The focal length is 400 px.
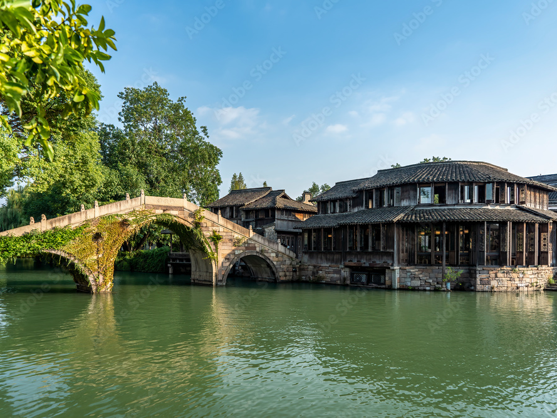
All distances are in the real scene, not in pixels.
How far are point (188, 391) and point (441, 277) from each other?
2195cm

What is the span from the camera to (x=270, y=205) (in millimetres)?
42491

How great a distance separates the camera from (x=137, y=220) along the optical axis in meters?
26.6

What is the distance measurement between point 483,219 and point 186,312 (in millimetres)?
19112

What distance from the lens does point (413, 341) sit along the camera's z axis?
1414 centimetres

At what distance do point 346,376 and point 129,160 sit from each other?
36620 millimetres

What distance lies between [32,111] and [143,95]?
25879mm

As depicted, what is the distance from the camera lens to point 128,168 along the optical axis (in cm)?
3953

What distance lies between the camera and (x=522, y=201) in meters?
28.5

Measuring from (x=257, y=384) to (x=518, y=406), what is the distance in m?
6.09

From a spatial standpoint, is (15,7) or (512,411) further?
(512,411)

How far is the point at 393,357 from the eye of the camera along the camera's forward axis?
12350 millimetres

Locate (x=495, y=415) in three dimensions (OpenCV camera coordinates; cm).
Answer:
(470, 445, 854)

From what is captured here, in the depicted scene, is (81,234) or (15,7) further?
(81,234)

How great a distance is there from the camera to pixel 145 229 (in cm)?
4336

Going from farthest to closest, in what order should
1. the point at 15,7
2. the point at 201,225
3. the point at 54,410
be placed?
1. the point at 201,225
2. the point at 54,410
3. the point at 15,7

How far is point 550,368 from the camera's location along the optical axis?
11436 millimetres

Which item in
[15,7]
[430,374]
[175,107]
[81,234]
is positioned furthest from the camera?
[175,107]

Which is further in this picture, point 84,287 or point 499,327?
point 84,287

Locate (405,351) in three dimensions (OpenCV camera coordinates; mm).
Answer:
(4142, 4651, 12926)

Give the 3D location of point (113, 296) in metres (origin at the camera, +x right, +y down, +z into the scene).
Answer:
(-10.33, 5.44, 25.15)

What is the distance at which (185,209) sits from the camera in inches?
1142

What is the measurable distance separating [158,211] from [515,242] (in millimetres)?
24850
